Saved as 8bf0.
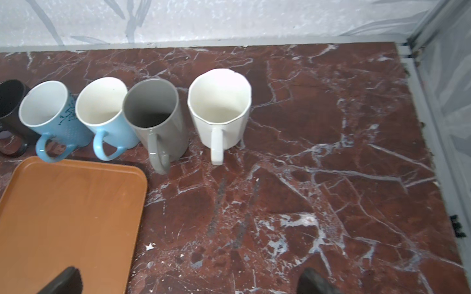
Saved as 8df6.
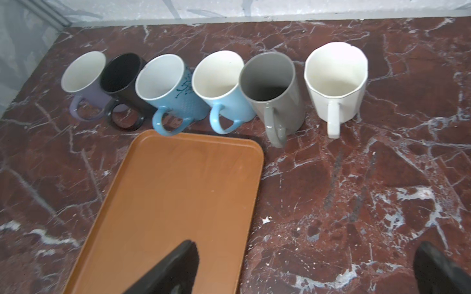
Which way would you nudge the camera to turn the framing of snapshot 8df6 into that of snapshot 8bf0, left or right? right
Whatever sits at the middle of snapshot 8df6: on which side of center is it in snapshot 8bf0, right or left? left
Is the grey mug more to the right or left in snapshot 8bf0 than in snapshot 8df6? left
